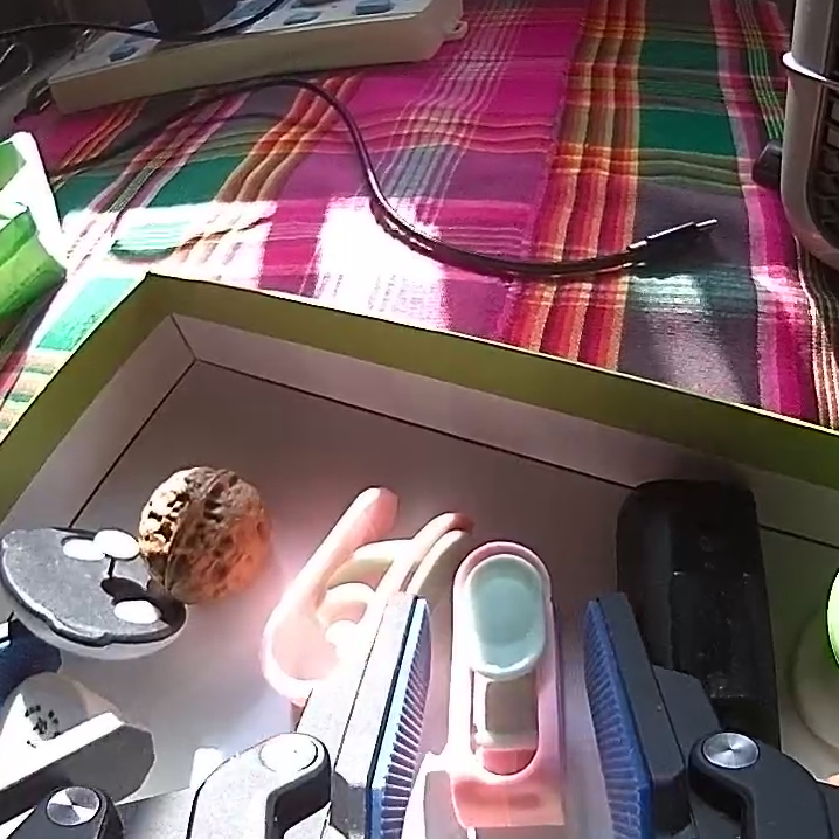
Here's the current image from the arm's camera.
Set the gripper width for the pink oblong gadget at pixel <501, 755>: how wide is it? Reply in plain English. Looks like 1.8 centimetres.
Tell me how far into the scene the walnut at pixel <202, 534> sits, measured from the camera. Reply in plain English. I'd say 13.7 centimetres.
